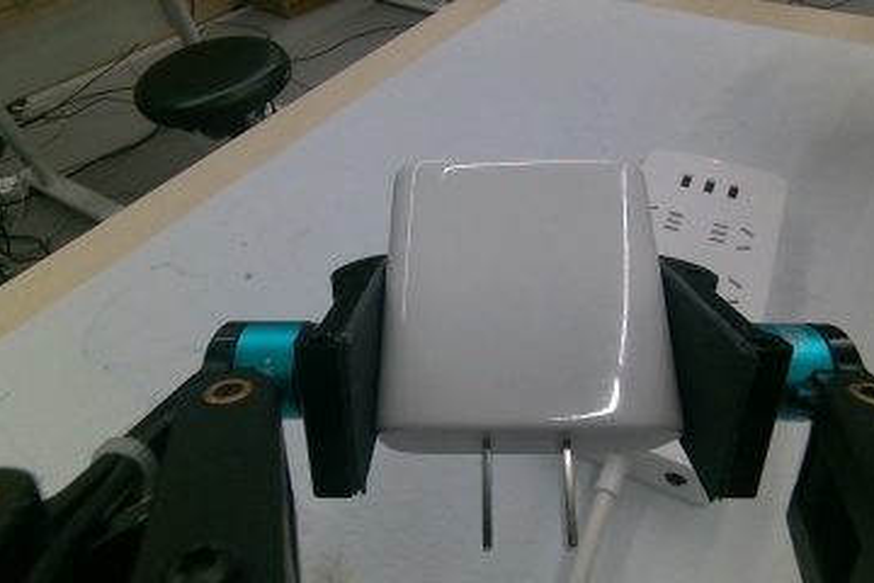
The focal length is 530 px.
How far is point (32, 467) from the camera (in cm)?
26.1
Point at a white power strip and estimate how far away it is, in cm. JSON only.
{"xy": [714, 200], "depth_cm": 31.5}
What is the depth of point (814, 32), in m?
0.525
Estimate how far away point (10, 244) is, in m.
1.433
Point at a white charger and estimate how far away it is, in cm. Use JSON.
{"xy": [530, 365], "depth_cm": 8.9}
